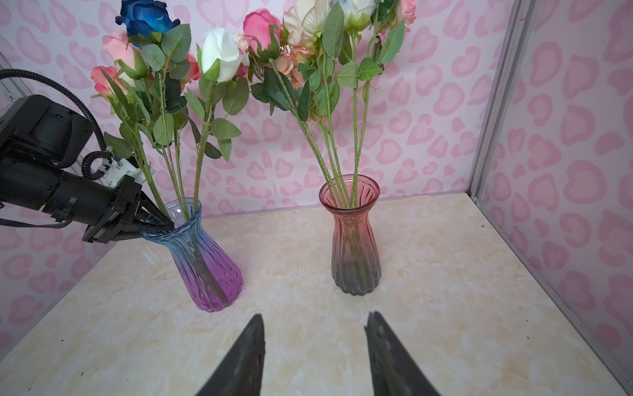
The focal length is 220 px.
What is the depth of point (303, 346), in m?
0.397
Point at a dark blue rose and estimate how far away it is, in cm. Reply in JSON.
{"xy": [143, 17], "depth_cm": 25.3}
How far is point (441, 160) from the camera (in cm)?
63.1
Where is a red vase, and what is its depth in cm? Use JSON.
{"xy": [357, 273], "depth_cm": 41.5}
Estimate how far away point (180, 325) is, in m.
0.465
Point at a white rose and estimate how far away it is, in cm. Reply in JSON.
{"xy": [221, 46], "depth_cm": 25.2}
